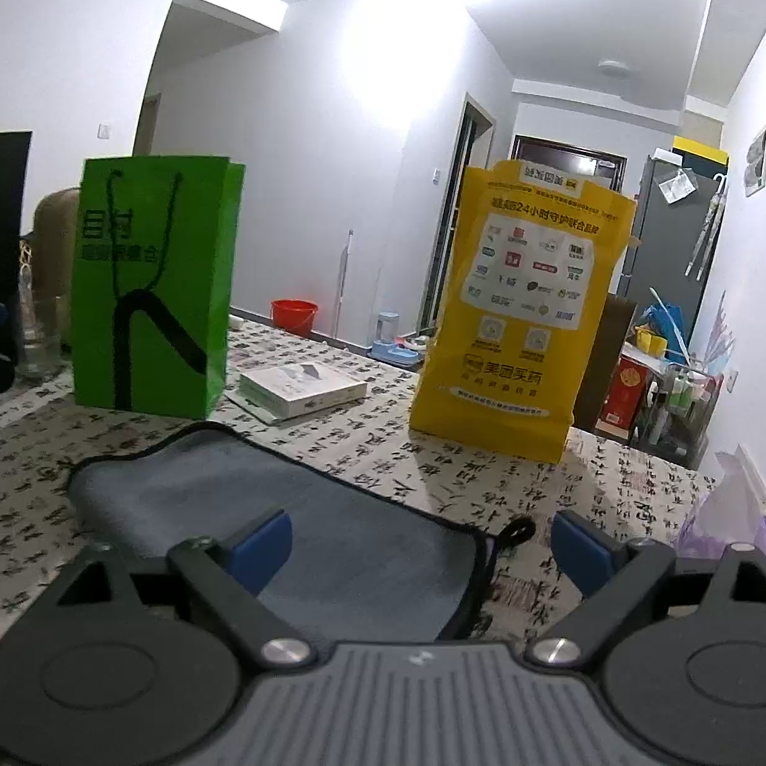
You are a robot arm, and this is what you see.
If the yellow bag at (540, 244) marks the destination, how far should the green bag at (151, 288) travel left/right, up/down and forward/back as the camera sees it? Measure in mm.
Right by 378 mm / up by 34 mm / forward by 12 mm
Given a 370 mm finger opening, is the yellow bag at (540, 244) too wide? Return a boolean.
False
